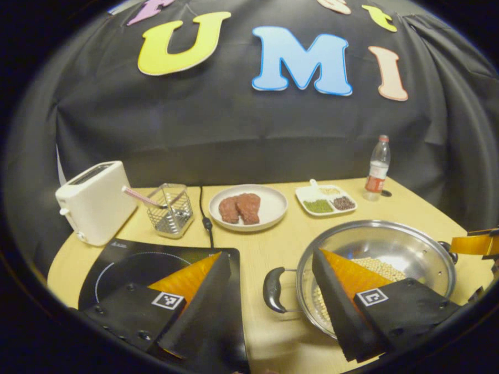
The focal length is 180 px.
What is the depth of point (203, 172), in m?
0.60
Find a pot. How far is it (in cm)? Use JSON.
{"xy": [387, 241], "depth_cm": 26.5}
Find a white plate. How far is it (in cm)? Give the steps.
Location: (273, 201)
Opposite edges: (209, 210), (287, 205)
Apparent size = √((287 - 209)² + (210 - 205)²) = 78 px
Real size ≈ 21.7 cm
Distance = focal length · real size / apparent size = 180 · 21.7 / 78 = 50.1 cm
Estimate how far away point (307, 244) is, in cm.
34.9
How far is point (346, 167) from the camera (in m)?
0.65
